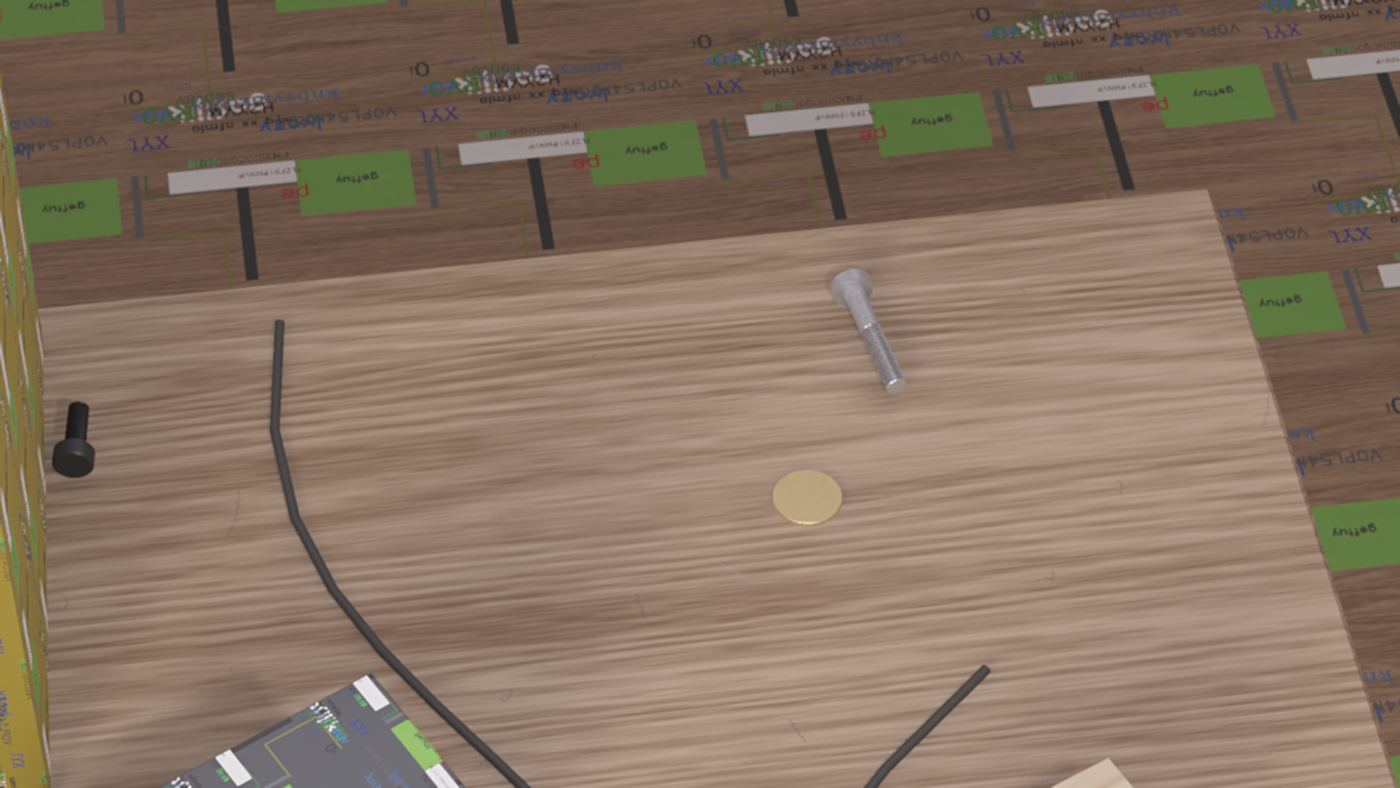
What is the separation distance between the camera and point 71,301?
8.639 ft

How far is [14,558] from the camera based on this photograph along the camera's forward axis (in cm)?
138.6

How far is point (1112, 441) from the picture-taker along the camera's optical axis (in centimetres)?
156.7

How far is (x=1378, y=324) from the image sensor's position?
8.630 ft

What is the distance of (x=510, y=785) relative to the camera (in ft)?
4.80

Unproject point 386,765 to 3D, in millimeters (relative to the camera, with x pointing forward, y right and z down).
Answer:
(1352, -98, 117)

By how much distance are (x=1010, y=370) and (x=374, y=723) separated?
33.4cm

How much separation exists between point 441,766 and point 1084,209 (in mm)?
415

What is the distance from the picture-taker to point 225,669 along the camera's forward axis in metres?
1.50

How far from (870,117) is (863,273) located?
115.0 cm

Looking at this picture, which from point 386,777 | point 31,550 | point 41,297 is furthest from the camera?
point 41,297

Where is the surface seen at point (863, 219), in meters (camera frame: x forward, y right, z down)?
(2.685, 0.102, -0.109)

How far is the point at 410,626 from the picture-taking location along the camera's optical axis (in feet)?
4.95

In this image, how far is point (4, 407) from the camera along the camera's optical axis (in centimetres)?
139.4

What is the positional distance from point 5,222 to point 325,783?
0.24 metres

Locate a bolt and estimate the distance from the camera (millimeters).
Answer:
(855,298), 1597 millimeters

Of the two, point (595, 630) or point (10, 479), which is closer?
point (10, 479)

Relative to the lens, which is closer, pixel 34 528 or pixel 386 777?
pixel 386 777
